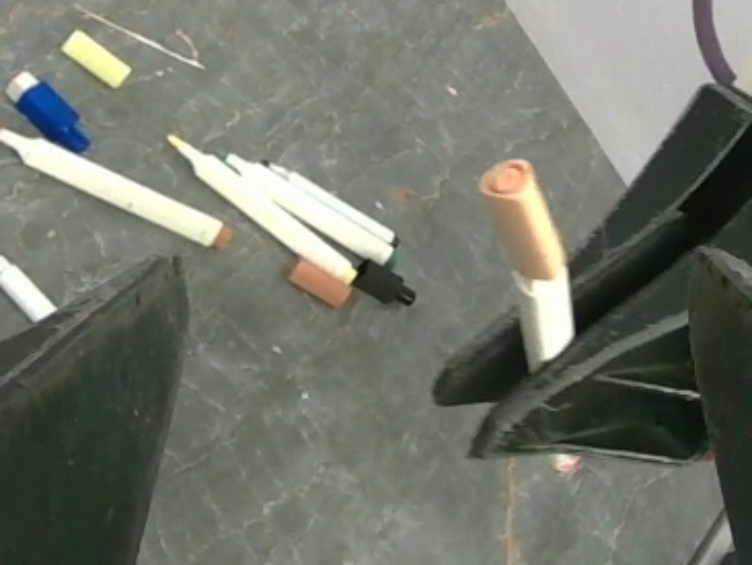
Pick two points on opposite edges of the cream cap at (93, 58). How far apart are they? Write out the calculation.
Actual span ≈ 3.1 cm
Edges: (68, 39), (124, 81)
Apparent span = √((124 - 68)² + (81 - 39)²) = 70 px
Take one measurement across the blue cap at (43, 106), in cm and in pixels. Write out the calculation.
Actual span ≈ 4.2 cm
Edges: (13, 76), (87, 150)
Apparent span = √((87 - 13)² + (150 - 76)²) = 105 px
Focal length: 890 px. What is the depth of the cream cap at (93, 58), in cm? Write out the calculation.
Depth = focal length · actual span / apparent span = 890 · 3.1 / 70 = 39.4 cm
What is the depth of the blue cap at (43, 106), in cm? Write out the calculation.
Depth = focal length · actual span / apparent span = 890 · 4.2 / 105 = 35.6 cm
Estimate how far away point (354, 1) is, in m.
0.595
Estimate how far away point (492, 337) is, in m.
0.239
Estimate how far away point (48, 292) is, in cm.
34.3
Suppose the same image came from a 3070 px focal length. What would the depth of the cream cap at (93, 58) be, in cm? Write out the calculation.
Depth = focal length · actual span / apparent span = 3070 · 3.1 / 70 = 136.0 cm
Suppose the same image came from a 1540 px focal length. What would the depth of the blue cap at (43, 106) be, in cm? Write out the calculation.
Depth = focal length · actual span / apparent span = 1540 · 4.2 / 105 = 61.6 cm
